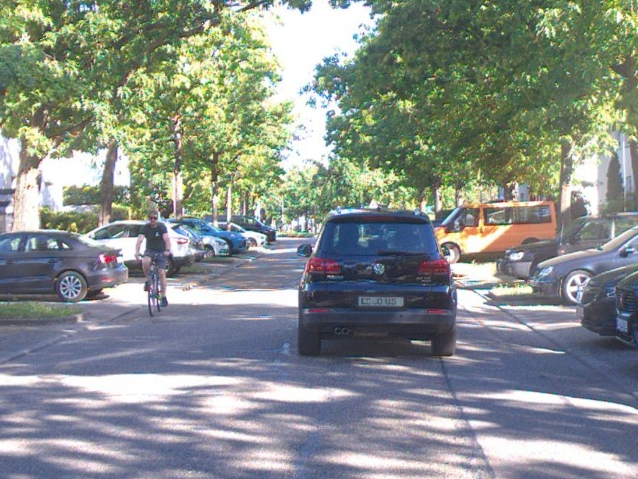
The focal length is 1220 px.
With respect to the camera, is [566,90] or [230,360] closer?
[230,360]

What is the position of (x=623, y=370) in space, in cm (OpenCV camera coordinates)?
(320, 132, 1263)

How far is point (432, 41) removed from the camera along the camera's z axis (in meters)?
32.9

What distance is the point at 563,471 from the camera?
297 inches

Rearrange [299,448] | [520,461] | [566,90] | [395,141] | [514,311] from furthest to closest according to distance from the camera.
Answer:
[395,141] → [566,90] → [514,311] → [299,448] → [520,461]

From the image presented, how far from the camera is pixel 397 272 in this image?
43.0 feet

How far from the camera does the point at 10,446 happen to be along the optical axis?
895cm

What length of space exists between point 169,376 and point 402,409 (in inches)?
134

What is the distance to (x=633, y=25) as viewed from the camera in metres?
21.3

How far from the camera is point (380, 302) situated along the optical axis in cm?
1306

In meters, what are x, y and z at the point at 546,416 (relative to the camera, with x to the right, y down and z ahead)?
(1.81, 1.34, 9.61)

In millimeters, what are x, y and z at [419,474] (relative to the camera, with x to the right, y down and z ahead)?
(614, 1366, 7418)

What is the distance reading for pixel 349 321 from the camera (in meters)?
13.0

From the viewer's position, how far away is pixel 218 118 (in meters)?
44.6

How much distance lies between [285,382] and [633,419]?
3.60m

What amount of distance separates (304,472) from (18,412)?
3909mm

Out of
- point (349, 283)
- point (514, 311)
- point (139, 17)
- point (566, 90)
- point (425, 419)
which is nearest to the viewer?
point (425, 419)

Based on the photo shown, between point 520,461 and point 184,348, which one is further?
point 184,348

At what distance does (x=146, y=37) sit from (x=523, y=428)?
20202mm

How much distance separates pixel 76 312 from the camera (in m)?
21.4

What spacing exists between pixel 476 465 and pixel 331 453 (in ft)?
3.26

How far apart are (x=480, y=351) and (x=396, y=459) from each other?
6.76 m

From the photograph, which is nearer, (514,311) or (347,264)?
(347,264)
